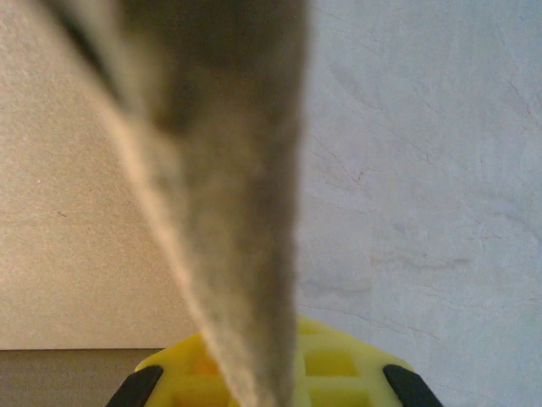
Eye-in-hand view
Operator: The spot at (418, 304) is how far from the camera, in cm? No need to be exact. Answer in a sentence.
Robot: The spot at (418, 304) sits 27 centimeters from the camera.
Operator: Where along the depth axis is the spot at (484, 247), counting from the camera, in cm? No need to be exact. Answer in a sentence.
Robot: From the viewpoint of this photo, the spot at (484, 247) is 28 centimeters away.
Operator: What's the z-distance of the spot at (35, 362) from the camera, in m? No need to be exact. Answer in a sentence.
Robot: Relative to the camera, the spot at (35, 362) sits at a depth of 0.18 meters.
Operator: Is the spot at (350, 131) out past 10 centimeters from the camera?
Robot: Yep
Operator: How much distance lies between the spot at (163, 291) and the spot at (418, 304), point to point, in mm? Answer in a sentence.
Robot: The spot at (418, 304) lies at a distance from the spot at (163, 291) of about 198 millimeters.
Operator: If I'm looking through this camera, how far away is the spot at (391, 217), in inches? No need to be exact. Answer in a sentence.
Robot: From the lens, the spot at (391, 217) is about 10 inches away.
